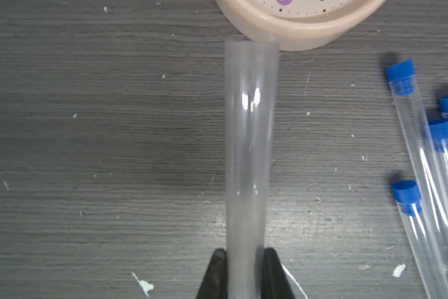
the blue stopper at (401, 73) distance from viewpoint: 15cm
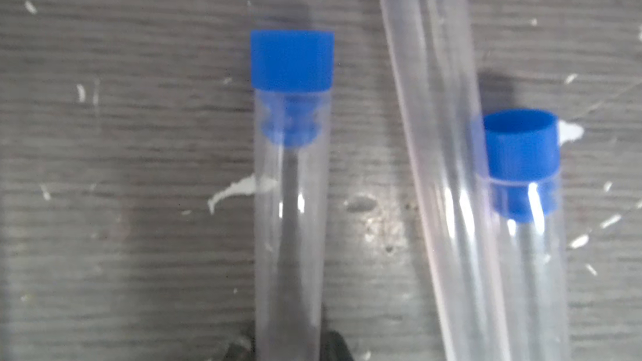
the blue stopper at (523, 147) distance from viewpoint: 8cm
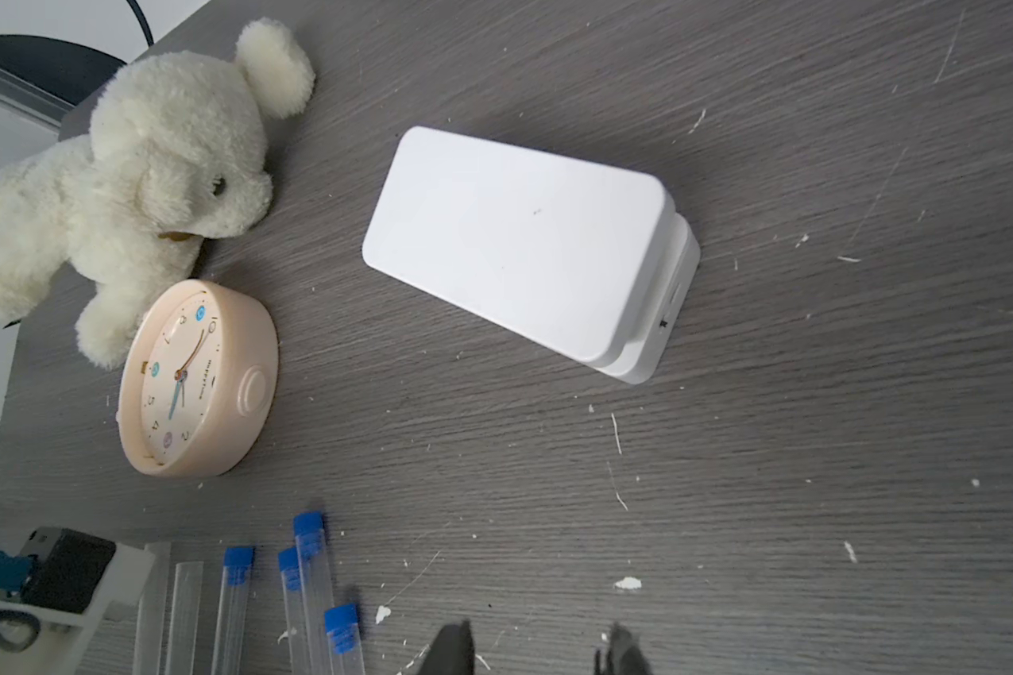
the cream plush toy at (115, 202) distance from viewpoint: 31cm
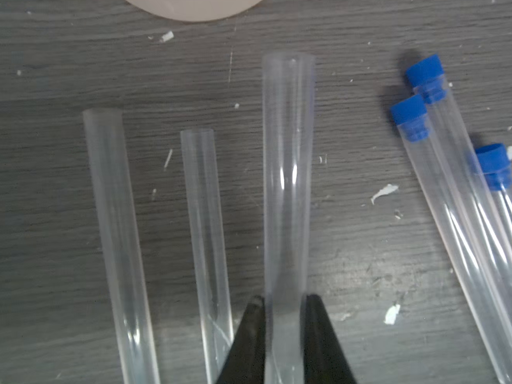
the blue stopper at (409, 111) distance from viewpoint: 13cm
